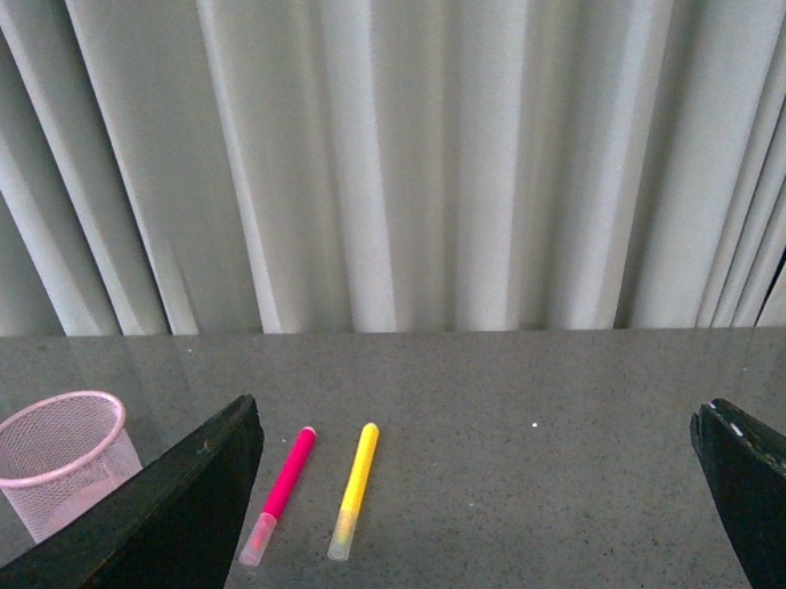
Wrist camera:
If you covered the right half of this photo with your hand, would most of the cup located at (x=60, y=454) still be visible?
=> Yes
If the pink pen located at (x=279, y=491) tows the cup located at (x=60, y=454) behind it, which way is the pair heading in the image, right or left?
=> Right
